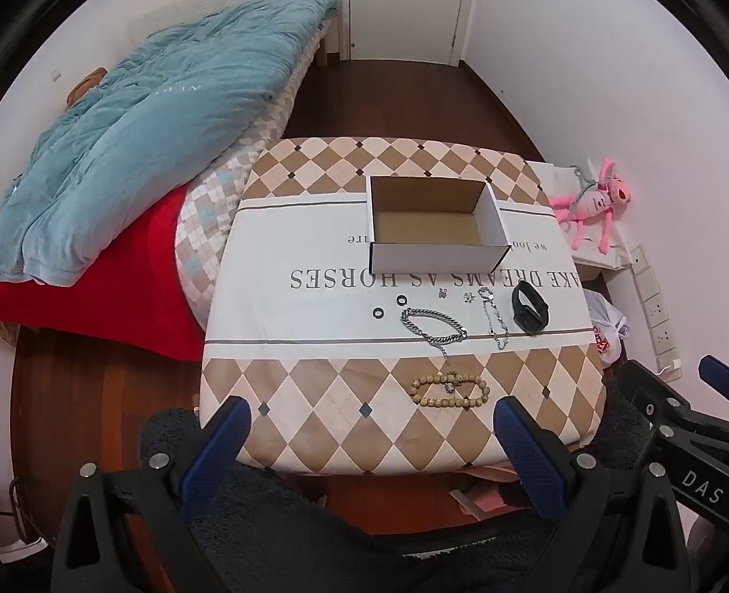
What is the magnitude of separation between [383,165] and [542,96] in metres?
1.21

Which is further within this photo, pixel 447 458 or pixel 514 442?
pixel 447 458

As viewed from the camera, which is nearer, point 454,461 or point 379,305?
point 454,461

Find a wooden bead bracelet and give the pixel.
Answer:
(450,390)

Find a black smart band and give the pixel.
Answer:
(530, 307)

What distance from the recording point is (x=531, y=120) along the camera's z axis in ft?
3.76

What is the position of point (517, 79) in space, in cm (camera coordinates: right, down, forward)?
(83.2, -122.5, 114.8)

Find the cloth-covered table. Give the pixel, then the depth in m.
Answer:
(320,322), 0.369 m

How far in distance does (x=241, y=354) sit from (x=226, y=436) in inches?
11.36

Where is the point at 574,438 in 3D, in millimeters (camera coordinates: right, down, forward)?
(292, 192, 298)

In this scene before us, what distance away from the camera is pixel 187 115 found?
0.37 meters

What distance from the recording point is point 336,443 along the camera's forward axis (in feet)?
1.00

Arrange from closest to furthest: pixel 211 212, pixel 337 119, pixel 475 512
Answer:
pixel 211 212
pixel 475 512
pixel 337 119

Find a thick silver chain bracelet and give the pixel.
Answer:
(433, 324)

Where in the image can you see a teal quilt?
[142, 129]

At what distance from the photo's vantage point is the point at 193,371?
2.542ft

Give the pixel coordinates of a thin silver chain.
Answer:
(494,317)

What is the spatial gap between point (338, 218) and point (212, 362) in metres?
0.28

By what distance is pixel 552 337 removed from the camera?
1.186 feet

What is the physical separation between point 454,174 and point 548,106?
1076 mm

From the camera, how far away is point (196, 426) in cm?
29.9

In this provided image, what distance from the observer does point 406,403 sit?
0.33 meters

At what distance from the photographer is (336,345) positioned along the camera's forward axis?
35.6cm
